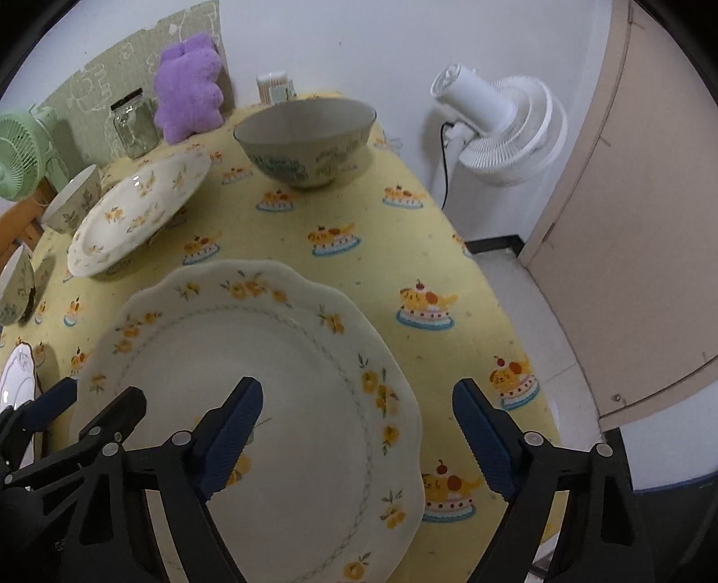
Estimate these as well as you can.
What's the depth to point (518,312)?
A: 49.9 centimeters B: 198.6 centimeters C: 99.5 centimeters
C
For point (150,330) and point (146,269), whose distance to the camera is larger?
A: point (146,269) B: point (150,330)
A
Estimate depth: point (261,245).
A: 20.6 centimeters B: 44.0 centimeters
A
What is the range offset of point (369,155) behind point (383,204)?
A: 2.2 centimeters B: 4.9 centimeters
B
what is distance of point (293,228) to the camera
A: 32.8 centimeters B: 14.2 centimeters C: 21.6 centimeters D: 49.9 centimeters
C
